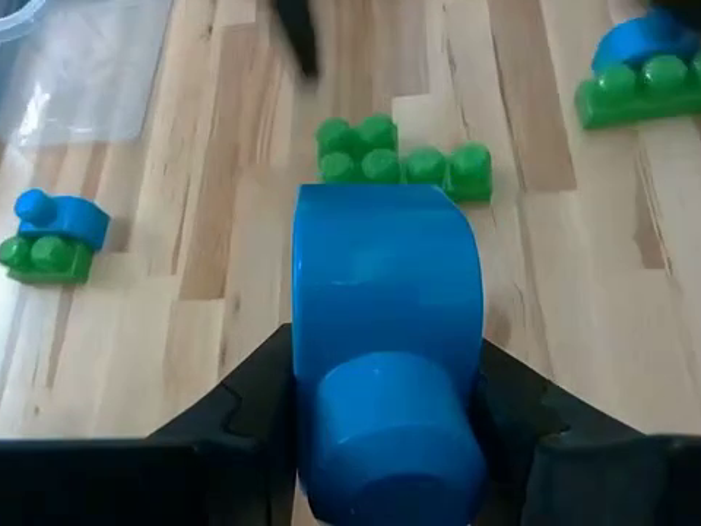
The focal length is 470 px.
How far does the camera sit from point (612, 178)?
0.351m

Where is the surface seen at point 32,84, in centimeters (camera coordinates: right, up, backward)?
(-24.8, 14.0, -35.5)

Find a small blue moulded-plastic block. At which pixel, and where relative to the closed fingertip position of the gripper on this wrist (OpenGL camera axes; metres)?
(387, 351), offset (0.001, 0.006, 0.034)

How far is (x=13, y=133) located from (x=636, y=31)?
0.528 meters

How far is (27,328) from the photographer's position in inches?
14.69

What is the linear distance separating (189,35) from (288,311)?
31.9 centimetres

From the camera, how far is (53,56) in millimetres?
337

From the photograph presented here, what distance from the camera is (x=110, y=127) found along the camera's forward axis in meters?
0.429

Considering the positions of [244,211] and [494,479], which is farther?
[244,211]

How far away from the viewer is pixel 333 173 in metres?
0.344

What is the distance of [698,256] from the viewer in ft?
1.055

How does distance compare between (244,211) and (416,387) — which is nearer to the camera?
(416,387)

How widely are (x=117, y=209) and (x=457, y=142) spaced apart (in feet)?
0.966

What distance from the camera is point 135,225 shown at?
396 mm

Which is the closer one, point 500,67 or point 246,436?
point 246,436

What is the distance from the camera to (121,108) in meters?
0.426

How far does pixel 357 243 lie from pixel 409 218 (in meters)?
0.012

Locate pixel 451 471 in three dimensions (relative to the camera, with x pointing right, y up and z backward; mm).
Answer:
(13, -27, -62)
